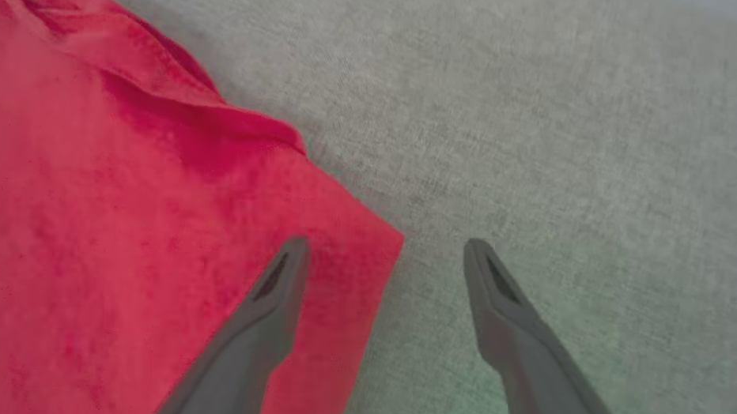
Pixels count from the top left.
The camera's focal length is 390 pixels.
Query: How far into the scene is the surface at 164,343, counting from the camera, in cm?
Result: 11.8
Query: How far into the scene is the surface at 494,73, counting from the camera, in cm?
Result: 14.7
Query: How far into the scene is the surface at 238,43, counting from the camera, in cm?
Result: 15.0
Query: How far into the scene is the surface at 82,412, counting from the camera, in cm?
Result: 11.5
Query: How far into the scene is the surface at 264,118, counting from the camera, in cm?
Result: 12.5
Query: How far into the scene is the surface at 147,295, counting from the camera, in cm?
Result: 12.2
